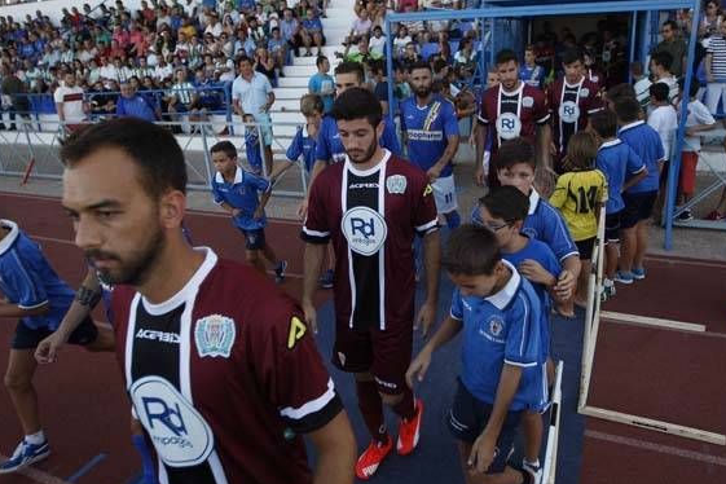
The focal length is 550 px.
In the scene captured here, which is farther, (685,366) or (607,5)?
(607,5)

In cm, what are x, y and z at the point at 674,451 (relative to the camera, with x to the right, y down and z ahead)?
(211, 141, 369)

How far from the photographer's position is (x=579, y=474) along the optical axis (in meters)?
3.55

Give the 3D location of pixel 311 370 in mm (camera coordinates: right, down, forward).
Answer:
(-138, 346, 1517)

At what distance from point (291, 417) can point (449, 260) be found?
44.3 inches

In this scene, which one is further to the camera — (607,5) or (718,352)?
(607,5)

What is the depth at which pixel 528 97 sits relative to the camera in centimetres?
586

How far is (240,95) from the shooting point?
36.1 feet

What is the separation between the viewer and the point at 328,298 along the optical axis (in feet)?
20.2

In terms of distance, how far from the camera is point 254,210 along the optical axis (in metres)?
5.95

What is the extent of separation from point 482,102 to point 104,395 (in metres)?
4.83

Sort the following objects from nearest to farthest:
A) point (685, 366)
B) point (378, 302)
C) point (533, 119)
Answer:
point (378, 302), point (685, 366), point (533, 119)

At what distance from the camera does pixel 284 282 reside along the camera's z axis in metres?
6.87

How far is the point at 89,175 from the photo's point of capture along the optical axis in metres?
1.38

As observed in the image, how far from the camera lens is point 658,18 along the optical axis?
35.4 ft

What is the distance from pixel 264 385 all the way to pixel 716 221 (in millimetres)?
7317

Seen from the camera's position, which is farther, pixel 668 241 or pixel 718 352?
pixel 668 241

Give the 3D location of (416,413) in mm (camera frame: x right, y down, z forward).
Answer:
(363, 1157, 3775)

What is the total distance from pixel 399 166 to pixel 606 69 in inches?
418

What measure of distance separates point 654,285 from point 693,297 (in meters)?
0.40

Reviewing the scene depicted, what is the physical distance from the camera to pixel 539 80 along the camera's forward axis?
10262 millimetres

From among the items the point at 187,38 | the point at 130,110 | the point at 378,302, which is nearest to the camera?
the point at 378,302

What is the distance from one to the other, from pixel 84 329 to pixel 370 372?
6.53 feet
